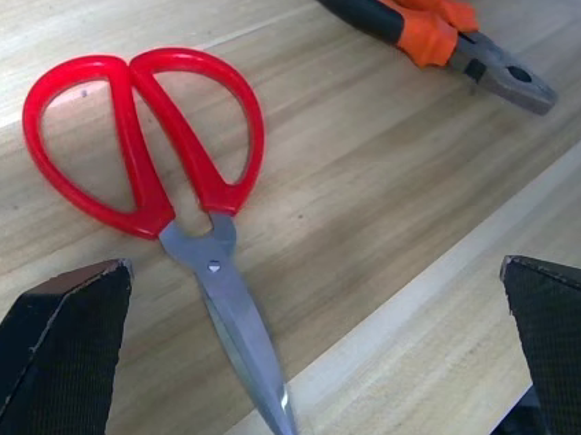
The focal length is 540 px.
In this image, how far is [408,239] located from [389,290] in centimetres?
2.6

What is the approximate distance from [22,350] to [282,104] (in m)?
0.194

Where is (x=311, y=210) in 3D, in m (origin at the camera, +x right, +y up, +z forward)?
(0.008, 0.003, 0.219)

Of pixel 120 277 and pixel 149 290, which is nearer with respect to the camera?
pixel 120 277

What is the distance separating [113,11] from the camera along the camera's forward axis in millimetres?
248

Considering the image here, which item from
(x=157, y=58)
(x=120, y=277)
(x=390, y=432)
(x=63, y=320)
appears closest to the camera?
(x=63, y=320)

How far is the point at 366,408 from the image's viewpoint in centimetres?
18.6

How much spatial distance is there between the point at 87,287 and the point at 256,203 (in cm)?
13.3

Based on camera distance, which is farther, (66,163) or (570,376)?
(66,163)

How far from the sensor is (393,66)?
275 mm

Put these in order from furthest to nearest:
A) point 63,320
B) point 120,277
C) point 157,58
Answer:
point 157,58
point 120,277
point 63,320

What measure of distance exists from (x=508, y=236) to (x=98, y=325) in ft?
0.648

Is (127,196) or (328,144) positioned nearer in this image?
(127,196)

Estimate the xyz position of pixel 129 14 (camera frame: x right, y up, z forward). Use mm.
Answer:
(-75, 95, 250)

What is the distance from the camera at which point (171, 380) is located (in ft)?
0.563

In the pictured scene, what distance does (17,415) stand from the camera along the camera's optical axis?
0.196 feet

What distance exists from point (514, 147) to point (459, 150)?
3.1 centimetres

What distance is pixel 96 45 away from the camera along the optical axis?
0.235 m

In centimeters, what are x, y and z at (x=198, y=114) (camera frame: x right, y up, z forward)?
(-3.9, 4.3, 22.9)

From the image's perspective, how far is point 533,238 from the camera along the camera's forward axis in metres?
0.240

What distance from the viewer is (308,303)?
198mm

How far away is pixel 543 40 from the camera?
0.319 metres
